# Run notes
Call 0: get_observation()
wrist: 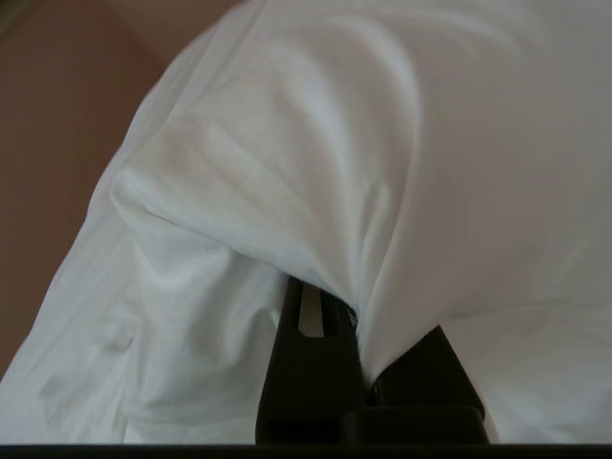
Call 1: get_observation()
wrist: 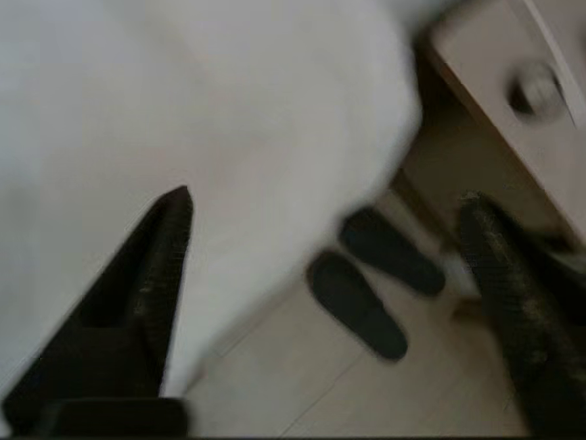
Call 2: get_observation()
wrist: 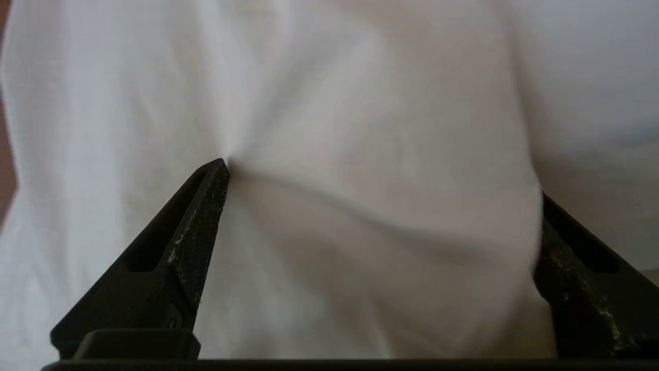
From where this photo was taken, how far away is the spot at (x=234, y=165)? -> 12.9 centimetres
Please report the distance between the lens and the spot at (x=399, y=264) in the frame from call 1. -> 96.9 centimetres
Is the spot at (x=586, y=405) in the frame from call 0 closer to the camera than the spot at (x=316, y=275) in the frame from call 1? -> Yes
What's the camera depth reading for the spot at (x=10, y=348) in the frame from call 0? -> 149.0 centimetres
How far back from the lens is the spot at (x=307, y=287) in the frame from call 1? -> 96.4 centimetres
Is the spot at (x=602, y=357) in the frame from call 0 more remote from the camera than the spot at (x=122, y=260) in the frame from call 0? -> No
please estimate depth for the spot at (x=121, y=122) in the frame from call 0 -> 192.1 centimetres
